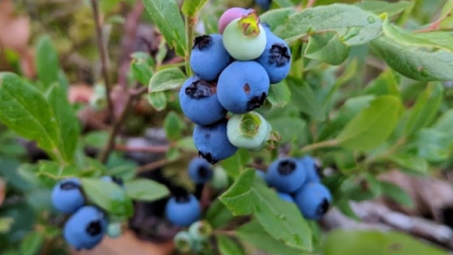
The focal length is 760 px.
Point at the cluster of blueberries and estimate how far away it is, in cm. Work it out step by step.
Position in the image: (232, 84)
Endpoints: (211, 162), (252, 10)
Apparent size = √((252 − 211)² + (162 − 10)²) = 157 px
Real size ≈ 2.6 cm
Distance from the camera = focal length × real size / apparent size = 760 × 2.6 / 157 = 12.6 cm
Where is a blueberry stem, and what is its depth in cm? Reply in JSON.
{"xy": [98, 28], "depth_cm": 18.8}
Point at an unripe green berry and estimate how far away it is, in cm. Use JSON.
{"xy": [245, 37], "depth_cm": 12.0}
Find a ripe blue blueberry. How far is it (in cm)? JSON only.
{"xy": [276, 57], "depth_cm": 12.4}
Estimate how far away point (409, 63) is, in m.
0.136
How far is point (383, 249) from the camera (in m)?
0.201
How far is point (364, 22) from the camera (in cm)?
12.8
